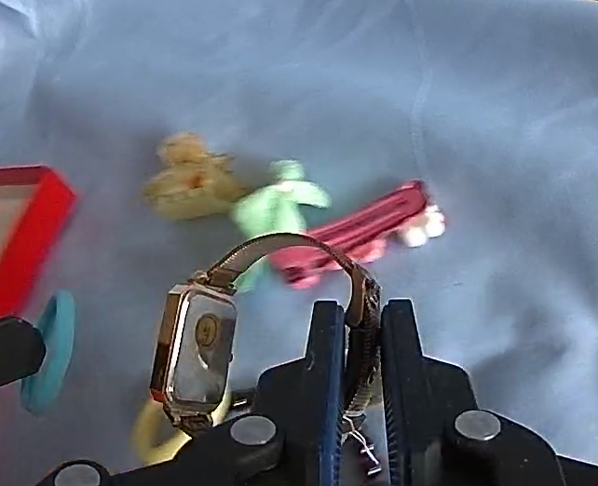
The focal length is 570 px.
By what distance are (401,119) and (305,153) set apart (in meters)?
0.043

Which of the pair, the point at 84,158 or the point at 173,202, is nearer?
the point at 173,202

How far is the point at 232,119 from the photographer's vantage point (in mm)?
263

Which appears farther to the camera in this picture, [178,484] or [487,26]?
[487,26]

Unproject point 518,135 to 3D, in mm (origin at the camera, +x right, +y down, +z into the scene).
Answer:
(73, -35, 179)

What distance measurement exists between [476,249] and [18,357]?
0.495 ft

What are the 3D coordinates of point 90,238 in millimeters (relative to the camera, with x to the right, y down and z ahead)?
(-110, 0, 289)

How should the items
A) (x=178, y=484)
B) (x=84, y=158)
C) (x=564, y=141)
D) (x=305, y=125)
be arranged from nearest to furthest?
(x=178, y=484), (x=564, y=141), (x=305, y=125), (x=84, y=158)

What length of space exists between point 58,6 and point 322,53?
1.094 ft

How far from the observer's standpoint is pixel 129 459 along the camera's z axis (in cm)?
19.6

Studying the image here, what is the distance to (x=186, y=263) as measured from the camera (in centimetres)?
23.8

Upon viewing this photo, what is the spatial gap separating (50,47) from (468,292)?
0.455m

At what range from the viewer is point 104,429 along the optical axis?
0.685 feet

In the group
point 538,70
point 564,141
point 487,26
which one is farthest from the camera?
point 487,26

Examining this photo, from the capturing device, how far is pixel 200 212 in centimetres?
24.4

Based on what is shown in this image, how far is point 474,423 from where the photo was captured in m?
0.082

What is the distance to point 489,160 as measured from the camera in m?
0.180

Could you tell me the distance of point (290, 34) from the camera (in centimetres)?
28.4

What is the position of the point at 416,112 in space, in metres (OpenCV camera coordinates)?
(0.044, -0.048, 0.207)

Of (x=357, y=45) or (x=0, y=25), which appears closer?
(x=357, y=45)

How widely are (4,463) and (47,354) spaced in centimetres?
9.2

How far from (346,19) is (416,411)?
224 mm

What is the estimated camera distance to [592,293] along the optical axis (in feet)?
0.481
